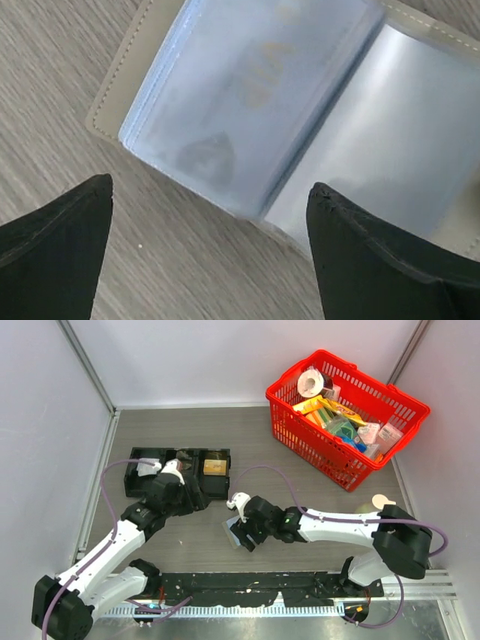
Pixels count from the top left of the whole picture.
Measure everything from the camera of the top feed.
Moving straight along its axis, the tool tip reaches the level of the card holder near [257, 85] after 36 millimeters.
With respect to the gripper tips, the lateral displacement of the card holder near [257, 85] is 19 millimeters to the right.
